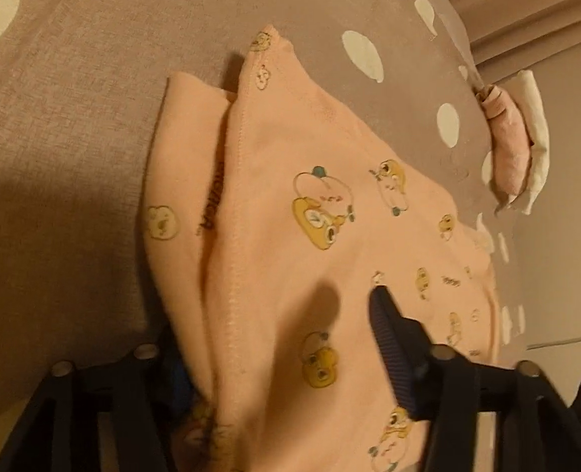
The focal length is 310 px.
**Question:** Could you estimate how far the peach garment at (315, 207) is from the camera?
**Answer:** Approx. 15.3 centimetres

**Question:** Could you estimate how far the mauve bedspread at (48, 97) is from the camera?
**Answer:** Approx. 8.2 centimetres

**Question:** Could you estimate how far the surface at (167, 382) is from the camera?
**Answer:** Approx. 7.7 centimetres

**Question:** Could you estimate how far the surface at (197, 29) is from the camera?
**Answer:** Approx. 14.0 centimetres

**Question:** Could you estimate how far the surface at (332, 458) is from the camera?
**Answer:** Approx. 11.8 centimetres

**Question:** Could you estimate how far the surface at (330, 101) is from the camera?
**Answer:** Approx. 17.6 centimetres

